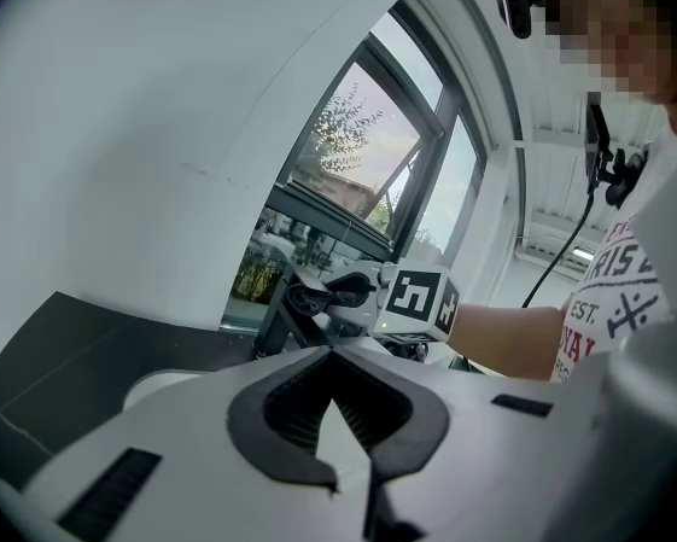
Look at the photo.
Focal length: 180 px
So how far is the surface at x=490, y=223 from the surface at x=413, y=135? Measure in millimeters. A rough figure will do. 1087
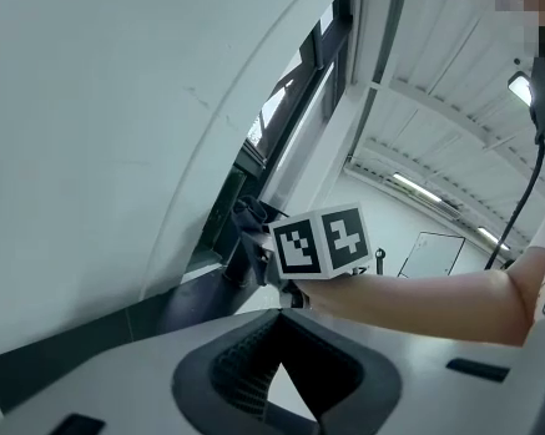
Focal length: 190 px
So how far is the surface at x=318, y=177 from the surface at x=126, y=309? Measure in millimeters. A rough figure will do. 1918
